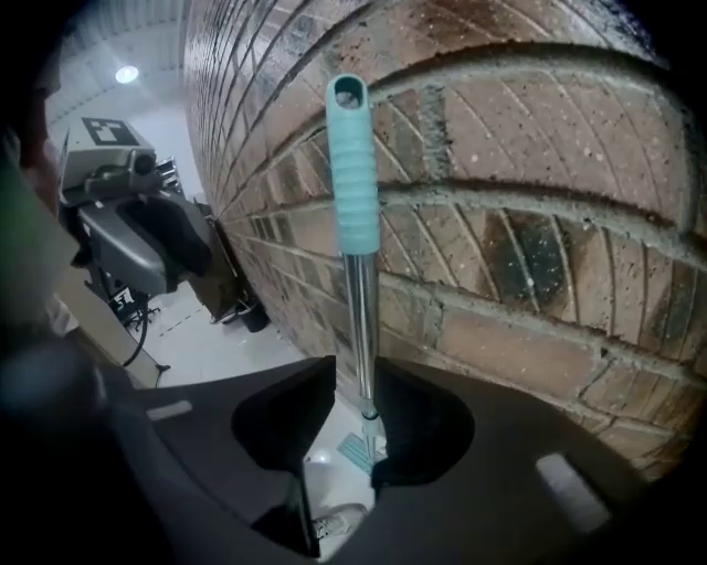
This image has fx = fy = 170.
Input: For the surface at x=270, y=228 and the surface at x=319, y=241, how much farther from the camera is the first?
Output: 10.5 cm
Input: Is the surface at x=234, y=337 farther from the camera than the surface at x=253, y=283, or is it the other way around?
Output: the surface at x=234, y=337
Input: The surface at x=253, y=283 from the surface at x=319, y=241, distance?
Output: 107.7 cm
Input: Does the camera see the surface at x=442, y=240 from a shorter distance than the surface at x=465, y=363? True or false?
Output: true
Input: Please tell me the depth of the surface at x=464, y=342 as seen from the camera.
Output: 10.2 cm
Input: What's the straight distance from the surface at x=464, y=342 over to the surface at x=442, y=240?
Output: 7.6 cm
